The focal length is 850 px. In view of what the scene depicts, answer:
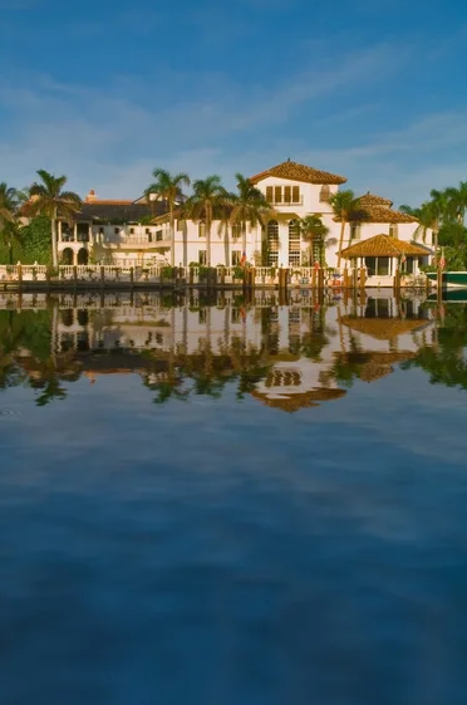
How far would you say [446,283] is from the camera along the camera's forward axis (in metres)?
76.2

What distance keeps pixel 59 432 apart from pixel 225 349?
40.7 ft

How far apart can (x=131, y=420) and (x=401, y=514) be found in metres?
6.09

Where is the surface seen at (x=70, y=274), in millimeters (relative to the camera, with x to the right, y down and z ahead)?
(-14255, -6825, 74221)

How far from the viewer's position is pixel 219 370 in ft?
66.7

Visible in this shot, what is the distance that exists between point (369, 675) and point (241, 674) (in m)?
0.83

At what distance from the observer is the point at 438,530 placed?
8337 millimetres

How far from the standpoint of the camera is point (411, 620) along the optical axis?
637 cm

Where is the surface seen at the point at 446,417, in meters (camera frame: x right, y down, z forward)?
(3.54, 1.09, 14.14)

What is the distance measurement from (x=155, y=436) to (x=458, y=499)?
4.90m

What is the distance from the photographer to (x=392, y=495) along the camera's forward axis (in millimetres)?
9553

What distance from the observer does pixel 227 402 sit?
1557 centimetres

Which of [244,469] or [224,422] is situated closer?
[244,469]

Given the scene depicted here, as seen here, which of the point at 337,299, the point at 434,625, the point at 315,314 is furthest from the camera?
the point at 337,299

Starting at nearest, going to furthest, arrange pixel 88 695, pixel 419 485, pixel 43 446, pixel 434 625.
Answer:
pixel 88 695 < pixel 434 625 < pixel 419 485 < pixel 43 446

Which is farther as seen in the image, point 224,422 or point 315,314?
point 315,314

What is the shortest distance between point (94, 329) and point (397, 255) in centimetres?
5213

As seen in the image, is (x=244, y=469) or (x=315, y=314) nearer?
(x=244, y=469)

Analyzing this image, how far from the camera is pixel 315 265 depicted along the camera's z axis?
76.9 metres

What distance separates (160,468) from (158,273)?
6712 centimetres

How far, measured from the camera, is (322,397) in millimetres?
16161

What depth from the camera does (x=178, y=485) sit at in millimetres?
9960

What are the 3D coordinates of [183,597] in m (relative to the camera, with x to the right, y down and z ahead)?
(-0.39, 1.94, 6.73)
